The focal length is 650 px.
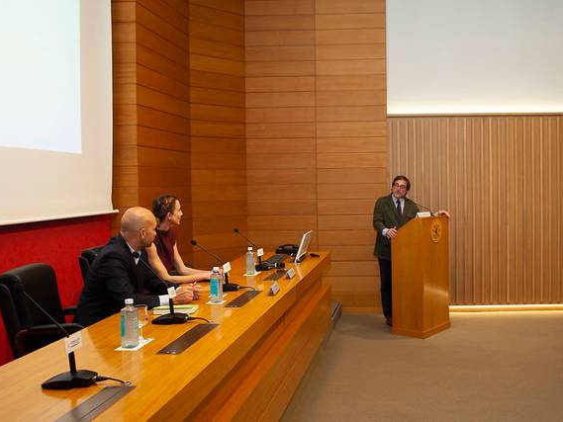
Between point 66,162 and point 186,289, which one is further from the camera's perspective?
point 66,162

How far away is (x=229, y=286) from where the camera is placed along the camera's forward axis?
4011 mm

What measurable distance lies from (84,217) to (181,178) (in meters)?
1.63

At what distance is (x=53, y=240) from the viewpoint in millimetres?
4634

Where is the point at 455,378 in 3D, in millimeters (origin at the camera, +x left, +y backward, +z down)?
(-1281, -4802, 1230)

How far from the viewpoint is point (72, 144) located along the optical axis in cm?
474

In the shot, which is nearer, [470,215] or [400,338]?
[400,338]

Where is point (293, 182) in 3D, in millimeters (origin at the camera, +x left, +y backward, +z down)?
(-138, -7575, -333)

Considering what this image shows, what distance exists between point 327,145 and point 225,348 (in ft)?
17.0

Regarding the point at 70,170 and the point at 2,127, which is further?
the point at 70,170

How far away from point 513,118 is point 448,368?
355 cm

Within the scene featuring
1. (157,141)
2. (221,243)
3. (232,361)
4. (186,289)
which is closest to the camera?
(232,361)

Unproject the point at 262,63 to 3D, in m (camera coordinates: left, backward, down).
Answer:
(0.22, -7.52, -1.70)

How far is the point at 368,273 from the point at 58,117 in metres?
4.17

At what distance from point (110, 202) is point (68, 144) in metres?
0.80

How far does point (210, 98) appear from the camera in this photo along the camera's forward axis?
7.01m

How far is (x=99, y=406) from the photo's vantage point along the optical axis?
6.21 ft

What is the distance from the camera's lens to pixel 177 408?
2.02 meters

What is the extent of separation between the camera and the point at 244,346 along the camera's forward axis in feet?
9.50

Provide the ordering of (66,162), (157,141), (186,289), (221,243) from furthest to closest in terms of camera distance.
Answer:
(221,243) > (157,141) > (66,162) > (186,289)

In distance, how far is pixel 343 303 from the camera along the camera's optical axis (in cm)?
756

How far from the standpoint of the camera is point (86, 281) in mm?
3564

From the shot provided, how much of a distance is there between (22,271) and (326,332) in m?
3.09
